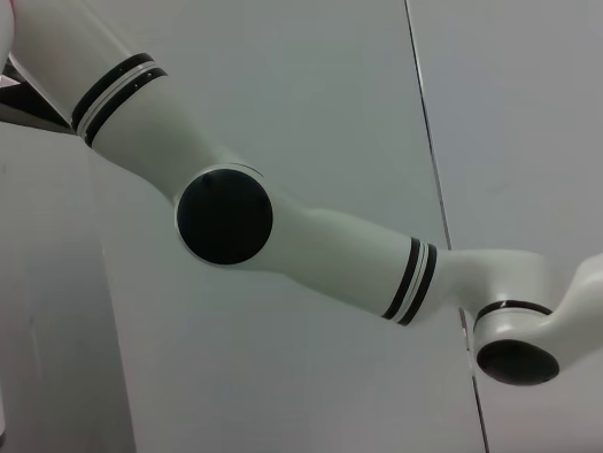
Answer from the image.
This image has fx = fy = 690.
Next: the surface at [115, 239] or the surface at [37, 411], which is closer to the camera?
the surface at [115, 239]
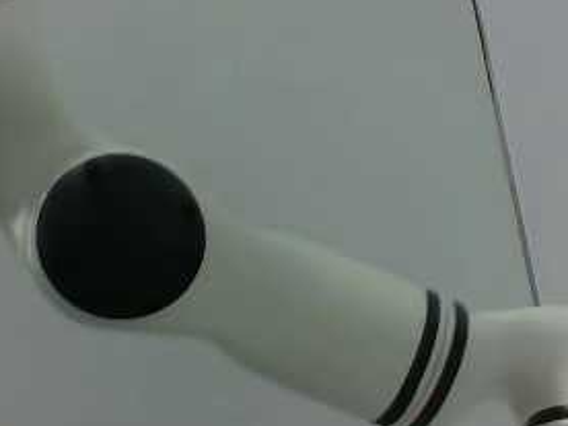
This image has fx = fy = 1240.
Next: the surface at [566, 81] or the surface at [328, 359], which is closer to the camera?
the surface at [328, 359]
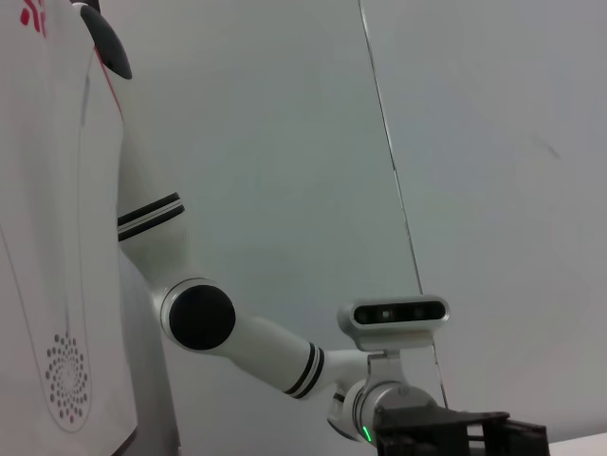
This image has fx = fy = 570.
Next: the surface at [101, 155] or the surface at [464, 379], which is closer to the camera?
the surface at [101, 155]
